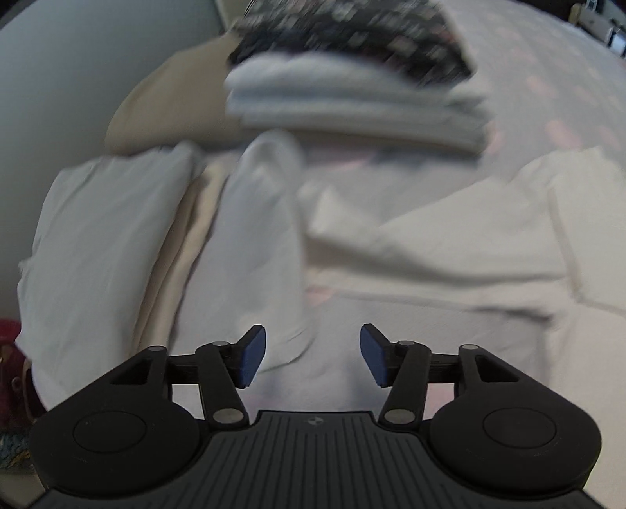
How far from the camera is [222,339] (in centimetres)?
24.3

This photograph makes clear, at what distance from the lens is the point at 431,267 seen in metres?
0.24

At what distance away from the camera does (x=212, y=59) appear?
0.34 m

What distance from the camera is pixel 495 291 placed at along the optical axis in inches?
8.86

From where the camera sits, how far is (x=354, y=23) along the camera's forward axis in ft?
0.59

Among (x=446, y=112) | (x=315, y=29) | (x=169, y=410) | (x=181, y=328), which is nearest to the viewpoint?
(x=169, y=410)

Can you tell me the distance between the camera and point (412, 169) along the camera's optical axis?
286 mm

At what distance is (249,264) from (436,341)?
178 mm

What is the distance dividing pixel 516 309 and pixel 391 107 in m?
0.21

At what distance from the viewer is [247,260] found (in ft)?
0.88

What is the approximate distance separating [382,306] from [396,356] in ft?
0.46

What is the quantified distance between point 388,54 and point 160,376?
0.25 meters

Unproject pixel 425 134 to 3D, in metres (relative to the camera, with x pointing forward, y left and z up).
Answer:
(0.255, -0.109, 0.125)

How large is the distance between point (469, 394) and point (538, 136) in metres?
0.42

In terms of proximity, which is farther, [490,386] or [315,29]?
[315,29]

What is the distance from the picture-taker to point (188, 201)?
263 millimetres

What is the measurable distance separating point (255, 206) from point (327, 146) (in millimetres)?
107

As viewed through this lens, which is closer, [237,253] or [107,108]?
[237,253]

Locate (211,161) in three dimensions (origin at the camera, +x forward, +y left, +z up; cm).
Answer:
(32.7, 12.7, 12.1)

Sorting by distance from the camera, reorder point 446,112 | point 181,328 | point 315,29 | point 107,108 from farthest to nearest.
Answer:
point 107,108 > point 181,328 > point 446,112 > point 315,29

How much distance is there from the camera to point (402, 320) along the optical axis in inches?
9.01

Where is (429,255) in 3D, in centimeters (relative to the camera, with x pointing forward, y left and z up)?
(24.8, -10.2, 0.4)

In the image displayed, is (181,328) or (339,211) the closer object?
(339,211)
